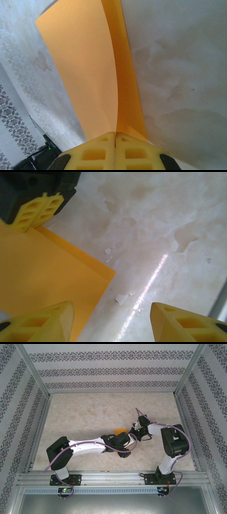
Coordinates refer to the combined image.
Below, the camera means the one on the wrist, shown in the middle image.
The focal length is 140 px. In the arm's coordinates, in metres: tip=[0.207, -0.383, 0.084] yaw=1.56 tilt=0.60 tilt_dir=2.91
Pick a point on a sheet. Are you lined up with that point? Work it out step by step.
Sheet: pixel (39, 281)
Spot straight below the gripper: (103, 295)
Offset right in the image ≈ -0.065 m
Offset up in the image ≈ 0.016 m
Image right, in the arm's axes = (cos(yaw), sin(yaw)) = (cos(1.56), sin(1.56)) = (0.011, 1.000)
Image up, in the arm's axes = (-sin(yaw), cos(yaw)) = (-1.000, 0.011)
Move = offset right · image right + offset up · image up = -0.065 · (0.011, 1.000) + 0.016 · (-1.000, 0.011) = (-0.017, -0.065) m
Target = tip + move = (0.207, -0.383) + (-0.017, -0.065) = (0.190, -0.448) m
Distance to move = √((-0.017)² + (-0.065)²) = 0.067 m
Lined up (within 0.02 m)? 0.067 ≥ 0.02, so no
